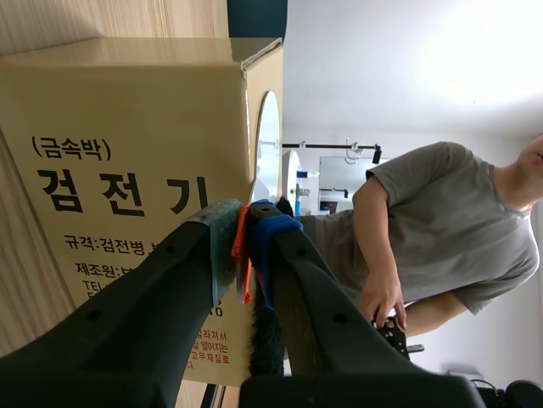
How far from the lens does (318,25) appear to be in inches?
58.29

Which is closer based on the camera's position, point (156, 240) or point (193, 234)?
point (193, 234)

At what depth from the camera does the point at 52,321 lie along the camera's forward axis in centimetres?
17.3

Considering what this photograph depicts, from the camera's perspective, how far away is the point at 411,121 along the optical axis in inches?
91.26

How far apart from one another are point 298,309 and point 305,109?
7.624 ft

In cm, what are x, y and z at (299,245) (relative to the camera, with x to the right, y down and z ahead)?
(0.7, 1.2, 9.4)

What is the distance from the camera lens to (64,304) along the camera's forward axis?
179 mm

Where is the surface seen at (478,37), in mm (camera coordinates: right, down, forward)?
(900, -730, 1454)

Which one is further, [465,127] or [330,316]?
[465,127]

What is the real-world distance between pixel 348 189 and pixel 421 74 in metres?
1.56

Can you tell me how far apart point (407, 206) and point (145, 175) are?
740 mm

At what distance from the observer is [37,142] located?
0.415ft

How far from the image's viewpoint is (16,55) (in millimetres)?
134

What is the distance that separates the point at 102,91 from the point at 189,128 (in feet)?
0.10

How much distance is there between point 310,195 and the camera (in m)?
2.62

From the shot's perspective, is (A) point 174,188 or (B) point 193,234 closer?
(B) point 193,234

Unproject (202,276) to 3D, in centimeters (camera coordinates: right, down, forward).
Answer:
(-2.1, 2.1, 9.3)

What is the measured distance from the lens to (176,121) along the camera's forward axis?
0.377 ft

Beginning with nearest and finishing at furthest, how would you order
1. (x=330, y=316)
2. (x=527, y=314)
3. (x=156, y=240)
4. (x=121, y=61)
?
(x=330, y=316) → (x=121, y=61) → (x=156, y=240) → (x=527, y=314)

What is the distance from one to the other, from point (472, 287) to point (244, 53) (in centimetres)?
88.9

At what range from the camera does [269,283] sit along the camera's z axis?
0.10 meters

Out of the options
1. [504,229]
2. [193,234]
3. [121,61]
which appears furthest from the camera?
[504,229]

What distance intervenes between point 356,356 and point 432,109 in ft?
7.80
